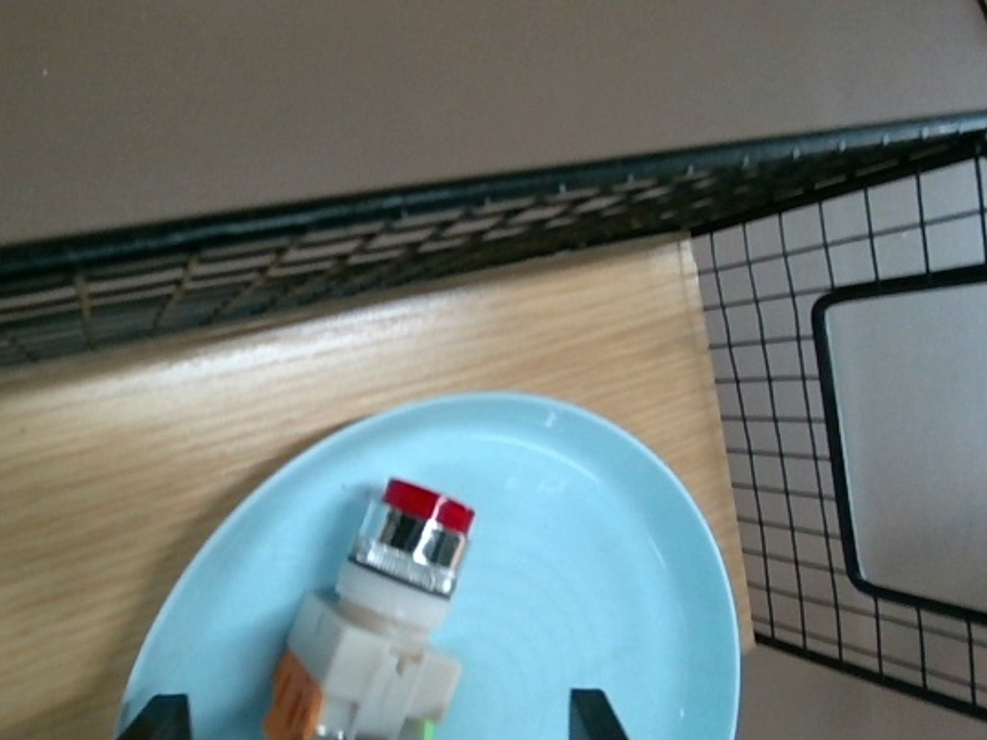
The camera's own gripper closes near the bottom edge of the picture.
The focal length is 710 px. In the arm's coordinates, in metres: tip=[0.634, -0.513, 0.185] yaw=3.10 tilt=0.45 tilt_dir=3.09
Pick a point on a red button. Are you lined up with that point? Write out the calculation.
Red button: pixel (379, 660)
Going straight down, the gripper lands at: (383, 714)
Offset right in the image: about -0.004 m
Offset up in the image: about 0.016 m
Image right, in the arm's axes = (cos(yaw), sin(yaw)) = (cos(3.10), sin(3.10)) = (-0.999, 0.042)
Image up, in the arm's axes = (-sin(yaw), cos(yaw)) = (-0.042, -0.999)
Move = offset right * image right + offset up * image up = -0.004 * (-0.999, 0.042) + 0.016 * (-0.042, -0.999) = (0.003, -0.016) m
New position = tip + move = (0.634, -0.513) + (0.003, -0.016) = (0.637, -0.529) m
Length of the move = sqrt(0.003^2 + (-0.016)^2) = 0.016 m
Lined up (within 0.02 m)? 0.016 < 0.02, so yes
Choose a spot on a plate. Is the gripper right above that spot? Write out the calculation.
Plate: pixel (605, 603)
Going straight down, the gripper lands at: (383, 714)
Offset right in the image: about 0.082 m
Offset up in the image: about 0.008 m
Image right, in the arm's axes = (cos(yaw), sin(yaw)) = (cos(3.10), sin(3.10)) = (-0.999, 0.042)
Image up, in the arm's axes = (-sin(yaw), cos(yaw)) = (-0.042, -0.999)
Move = offset right * image right + offset up * image up = 0.082 * (-0.999, 0.042) + 0.008 * (-0.042, -0.999) = (-0.082, -0.005) m
New position = tip + move = (0.634, -0.513) + (-0.082, -0.005) = (0.552, -0.518) m
Length of the move = sqrt((-0.082)^2 + (-0.005)^2) = 0.082 m
Lined up (within 0.02 m)? 0.082 >= 0.02, so no
